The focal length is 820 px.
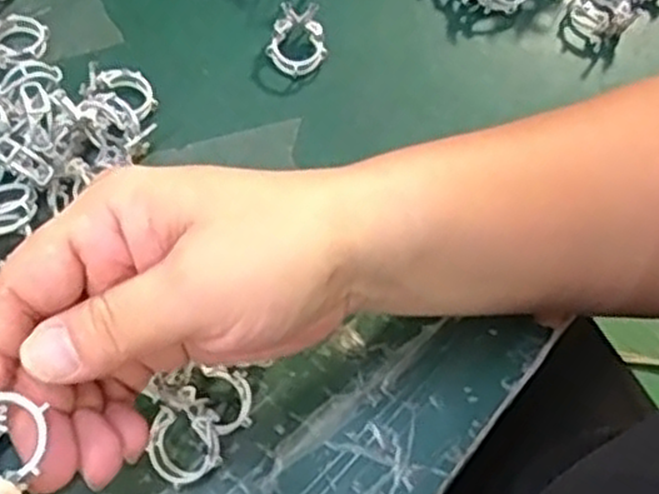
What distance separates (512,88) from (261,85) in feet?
0.389

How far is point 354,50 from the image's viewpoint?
38.9cm

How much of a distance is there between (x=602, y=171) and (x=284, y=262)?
12.2cm

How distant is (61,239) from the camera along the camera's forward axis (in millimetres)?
220

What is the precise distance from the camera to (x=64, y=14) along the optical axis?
38.4cm

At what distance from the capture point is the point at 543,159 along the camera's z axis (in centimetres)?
28.1

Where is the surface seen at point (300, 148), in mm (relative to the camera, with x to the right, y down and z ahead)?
(-13, -44, 366)

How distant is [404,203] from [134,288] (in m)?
0.084

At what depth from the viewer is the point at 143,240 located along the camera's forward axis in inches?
8.83

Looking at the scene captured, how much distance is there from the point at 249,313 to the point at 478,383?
137 mm

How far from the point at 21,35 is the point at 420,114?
0.630 ft

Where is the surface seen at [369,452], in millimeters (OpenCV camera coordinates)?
(14, 76, 309)

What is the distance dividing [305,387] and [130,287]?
0.116 meters

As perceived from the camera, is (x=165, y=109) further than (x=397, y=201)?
Yes

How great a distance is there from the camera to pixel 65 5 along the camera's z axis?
0.386 m

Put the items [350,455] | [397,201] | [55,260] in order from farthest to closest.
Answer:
[350,455] → [397,201] → [55,260]

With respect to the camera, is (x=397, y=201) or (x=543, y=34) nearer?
(x=397, y=201)

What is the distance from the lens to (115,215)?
0.732 ft

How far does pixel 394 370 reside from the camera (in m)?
0.324

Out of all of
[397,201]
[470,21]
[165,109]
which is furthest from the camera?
[470,21]

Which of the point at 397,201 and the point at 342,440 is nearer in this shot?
the point at 397,201

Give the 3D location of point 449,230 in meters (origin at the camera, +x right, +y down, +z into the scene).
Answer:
(0.036, -0.005, 0.253)

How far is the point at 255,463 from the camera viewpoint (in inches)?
11.79
